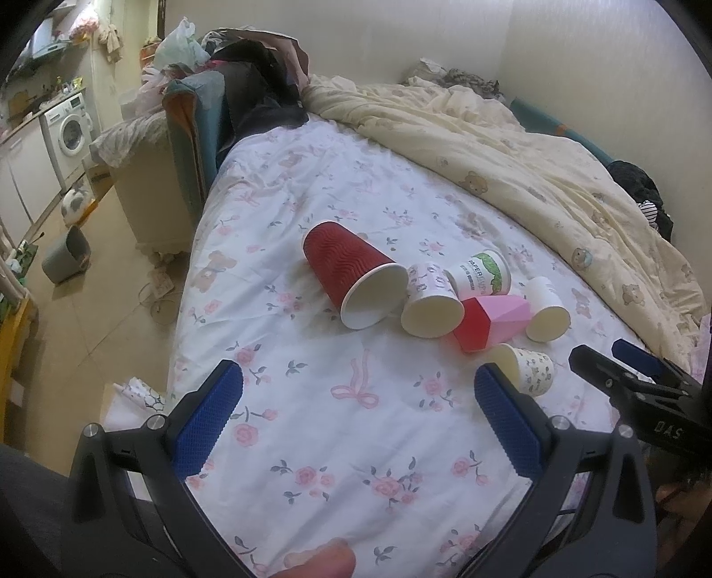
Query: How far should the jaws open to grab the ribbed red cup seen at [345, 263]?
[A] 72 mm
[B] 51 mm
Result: A
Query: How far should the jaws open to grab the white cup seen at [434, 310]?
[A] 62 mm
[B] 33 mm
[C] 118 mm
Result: A
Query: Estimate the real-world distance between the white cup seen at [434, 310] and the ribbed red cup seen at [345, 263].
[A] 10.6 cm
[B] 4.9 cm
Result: A
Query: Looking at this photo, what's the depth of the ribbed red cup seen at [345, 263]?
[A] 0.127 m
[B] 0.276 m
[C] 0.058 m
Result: B
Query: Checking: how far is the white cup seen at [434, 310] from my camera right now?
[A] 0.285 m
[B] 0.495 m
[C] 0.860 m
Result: A
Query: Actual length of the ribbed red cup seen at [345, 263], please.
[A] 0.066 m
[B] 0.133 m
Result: B
